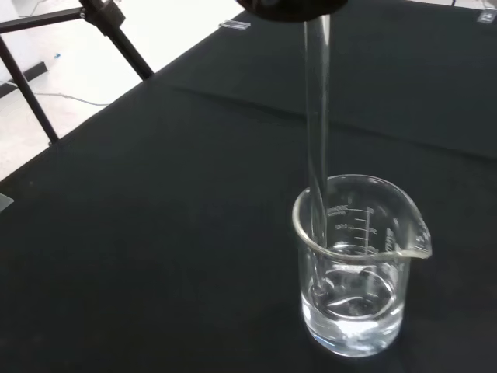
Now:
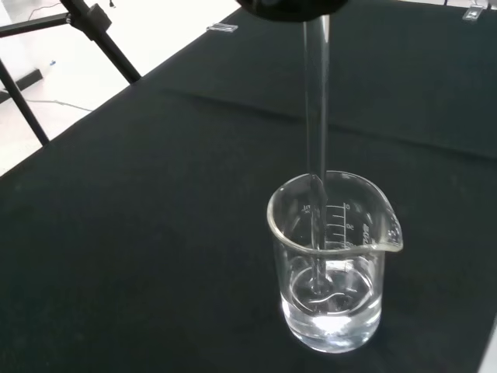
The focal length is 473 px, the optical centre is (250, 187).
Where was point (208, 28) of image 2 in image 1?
[220, 25]
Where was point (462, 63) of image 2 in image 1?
[479, 66]
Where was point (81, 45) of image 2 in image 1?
[90, 38]
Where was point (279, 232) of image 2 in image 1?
[305, 235]
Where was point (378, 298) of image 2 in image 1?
[401, 305]
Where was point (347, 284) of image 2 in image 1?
[367, 289]
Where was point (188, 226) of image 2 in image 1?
[203, 225]
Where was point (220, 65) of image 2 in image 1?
[233, 63]
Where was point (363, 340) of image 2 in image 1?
[384, 345]
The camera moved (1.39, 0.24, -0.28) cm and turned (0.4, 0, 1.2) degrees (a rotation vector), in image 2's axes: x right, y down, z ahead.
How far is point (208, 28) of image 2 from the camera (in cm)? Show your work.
Match in image 1: (220, 25)
Lens distortion: small
Without the rotation = (220, 25) rotated by (-0.4, 0, -1.2) degrees = (217, 29)
Parallax in x = 217 - 208 = 9 px, too small to triangulate
Estimated depth ≈ 72.2 cm
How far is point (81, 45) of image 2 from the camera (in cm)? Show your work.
Match in image 1: (90, 38)
Lens distortion: small
Without the rotation = (90, 38) rotated by (-0.4, 0, -1.2) degrees = (87, 45)
Parallax in x = 87 - 81 = 6 px, too small to triangulate
Estimated depth ≈ 254.2 cm
